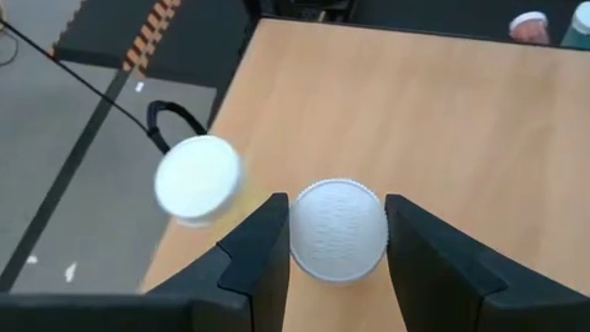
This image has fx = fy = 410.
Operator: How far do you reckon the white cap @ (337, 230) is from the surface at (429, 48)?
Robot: Around 5.1 inches
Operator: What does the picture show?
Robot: A black two-fingered gripper is around a round white lid above a wooden table, with another white-topped object to its left and two small containers in the far corner.
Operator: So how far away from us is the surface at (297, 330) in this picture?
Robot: Around 6.0 inches
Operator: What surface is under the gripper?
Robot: It is a light wooden tabletop.
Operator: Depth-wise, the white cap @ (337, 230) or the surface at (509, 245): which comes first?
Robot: The white cap @ (337, 230)
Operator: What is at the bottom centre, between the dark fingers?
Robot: It is a round white lid with a ridged edge, seen from above.
